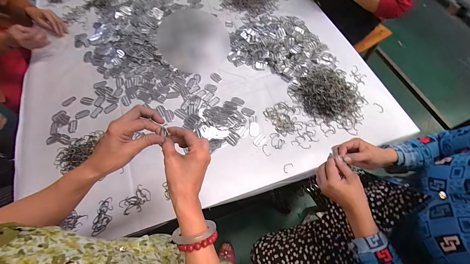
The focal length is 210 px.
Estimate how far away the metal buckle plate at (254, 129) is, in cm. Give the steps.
Endpoints: (254, 122), (254, 137)
True size ≈ 5.1 cm
Size in the image = 137 - 122 = 15 px
Depth = focal length * true size / size in the image = 210 * 5.1 / 15 = 71.4 cm
